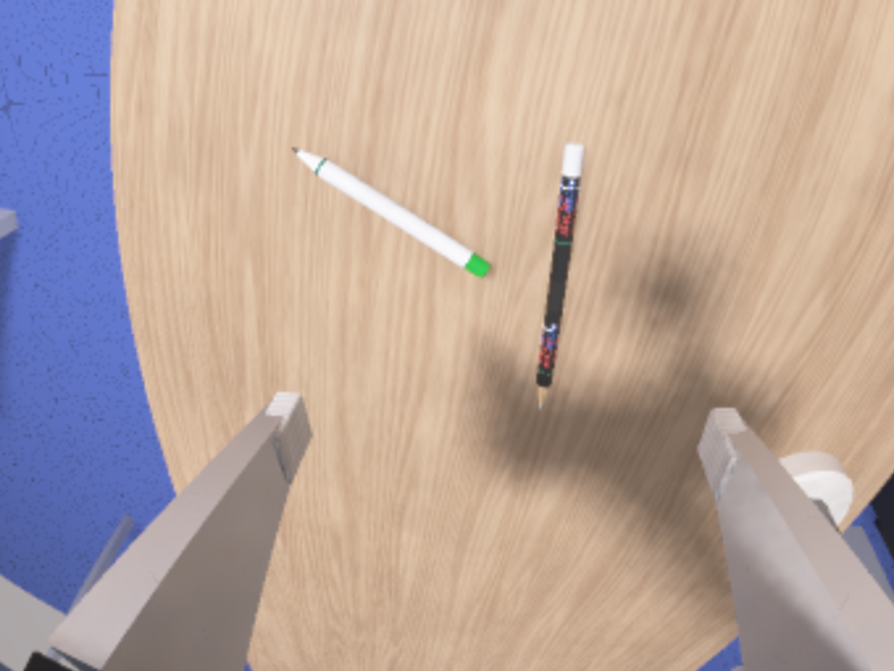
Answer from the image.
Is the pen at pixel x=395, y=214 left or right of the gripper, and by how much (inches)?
Estimate: 1.8 inches left.
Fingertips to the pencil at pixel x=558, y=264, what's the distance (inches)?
4.6 inches.
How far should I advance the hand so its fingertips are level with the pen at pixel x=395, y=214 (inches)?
4.5 inches ahead.
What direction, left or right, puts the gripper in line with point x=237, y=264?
Looks like left.
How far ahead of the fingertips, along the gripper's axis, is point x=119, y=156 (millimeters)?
Point x=119, y=156 is 123 millimeters ahead.
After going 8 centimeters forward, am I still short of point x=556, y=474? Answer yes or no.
yes
